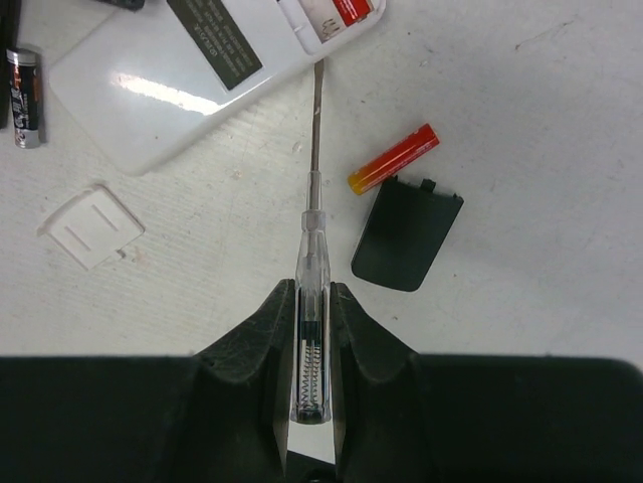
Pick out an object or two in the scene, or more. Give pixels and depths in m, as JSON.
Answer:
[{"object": "screwdriver", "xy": [314, 151], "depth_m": 0.179}]

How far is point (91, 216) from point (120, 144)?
4.5cm

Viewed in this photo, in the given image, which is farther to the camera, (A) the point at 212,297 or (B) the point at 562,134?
(A) the point at 212,297

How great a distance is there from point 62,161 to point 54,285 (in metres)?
0.082

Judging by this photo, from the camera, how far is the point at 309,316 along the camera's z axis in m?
0.127

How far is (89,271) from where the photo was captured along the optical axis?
8.83 inches

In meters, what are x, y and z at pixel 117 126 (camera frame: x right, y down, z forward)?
(-0.094, -0.053, 0.181)

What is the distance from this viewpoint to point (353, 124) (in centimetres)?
17.3

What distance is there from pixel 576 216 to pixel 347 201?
0.109 m

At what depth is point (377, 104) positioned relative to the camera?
16.9cm

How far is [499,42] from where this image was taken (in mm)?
154

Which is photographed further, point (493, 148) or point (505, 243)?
point (505, 243)

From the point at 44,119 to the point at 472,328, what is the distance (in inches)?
9.60

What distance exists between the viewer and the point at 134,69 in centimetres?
16.9

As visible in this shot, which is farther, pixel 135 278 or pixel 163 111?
pixel 135 278

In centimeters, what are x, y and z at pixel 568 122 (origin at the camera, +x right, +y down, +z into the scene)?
(10.6, -5.0, 16.6)

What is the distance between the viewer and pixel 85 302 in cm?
23.6

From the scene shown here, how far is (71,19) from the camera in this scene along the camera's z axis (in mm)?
161
